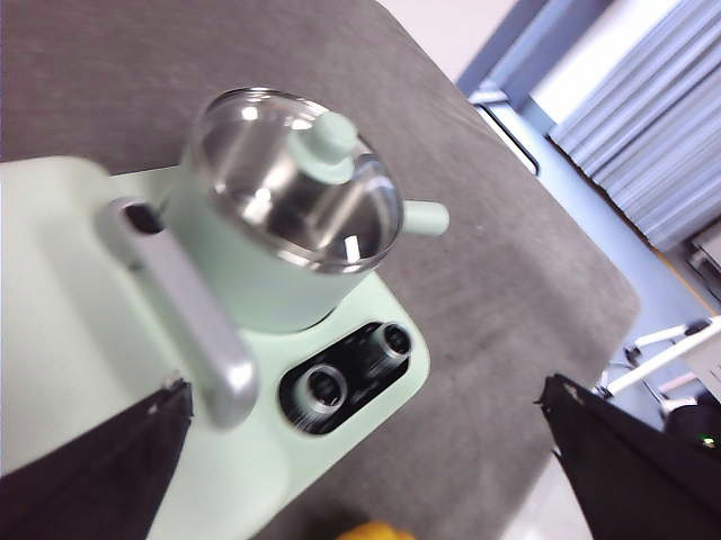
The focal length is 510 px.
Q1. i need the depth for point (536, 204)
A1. Approximately 87.0 centimeters.

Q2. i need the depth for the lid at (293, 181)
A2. Approximately 34.9 centimeters.

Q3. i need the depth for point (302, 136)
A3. Approximately 35.2 centimeters.

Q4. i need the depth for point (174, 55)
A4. Approximately 58.6 centimeters.

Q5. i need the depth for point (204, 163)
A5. Approximately 31.8 centimeters.

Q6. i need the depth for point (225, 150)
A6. Approximately 34.0 centimeters.

